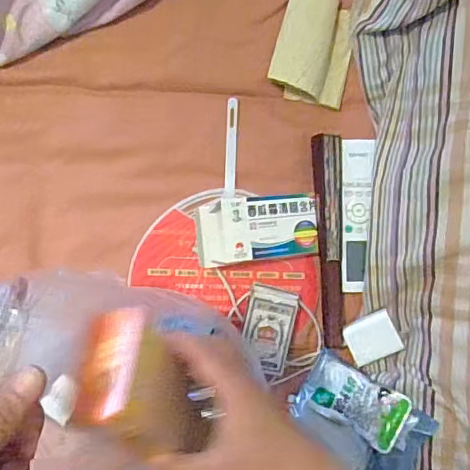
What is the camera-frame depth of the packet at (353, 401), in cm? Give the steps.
Opposite edges: (308, 375), (402, 429)
Real span across the line of sight ≈ 13.0 cm
Apparent span = √((402 − 308)² + (429 − 375)²) = 108 px
Focal length ≈ 500 px
Depth = focal length × real span / apparent span = 500 × 13.0 / 108 = 60.2 cm
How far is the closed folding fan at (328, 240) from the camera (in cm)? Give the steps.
Opposite edges: (326, 135), (330, 347)
Real span across the line of sight ≈ 26.8 cm
Apparent span = √((330 − 326)² + (347 − 135)²) = 212 px
Depth = focal length × real span / apparent span = 500 × 26.8 / 212 = 63.2 cm
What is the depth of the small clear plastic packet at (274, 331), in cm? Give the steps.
Opposite edges: (285, 290), (265, 377)
Real span across the line of sight ≈ 10.8 cm
Apparent span = √((285 − 265)² + (377 − 290)²) = 89 px
Depth = focal length × real span / apparent span = 500 × 10.8 / 89 = 60.7 cm
